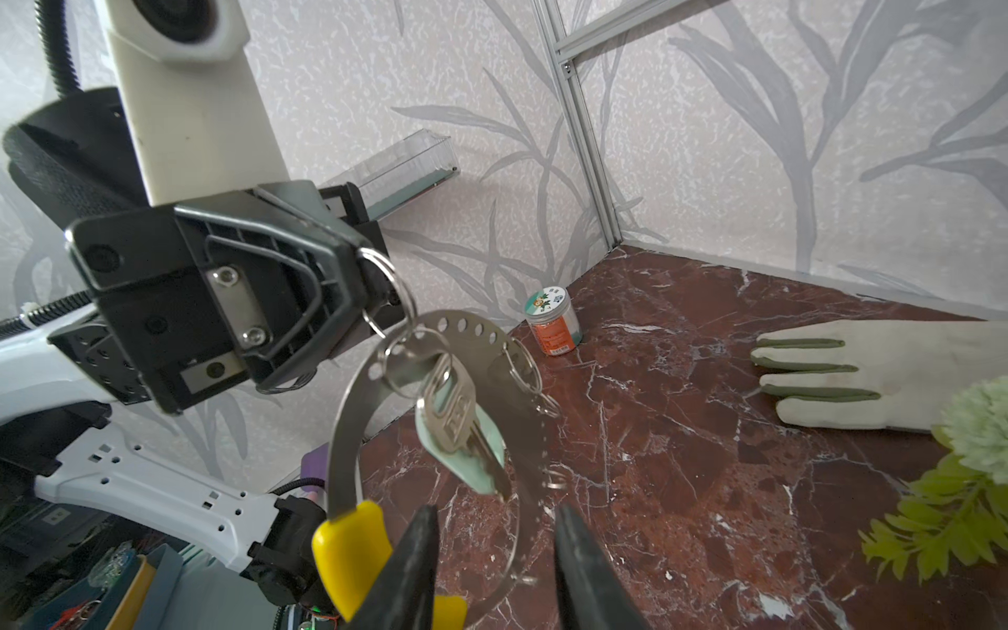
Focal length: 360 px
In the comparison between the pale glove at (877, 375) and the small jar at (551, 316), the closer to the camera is the pale glove.
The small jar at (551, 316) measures 7.7 cm across.
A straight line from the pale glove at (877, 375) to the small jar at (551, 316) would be 37.9 cm long.
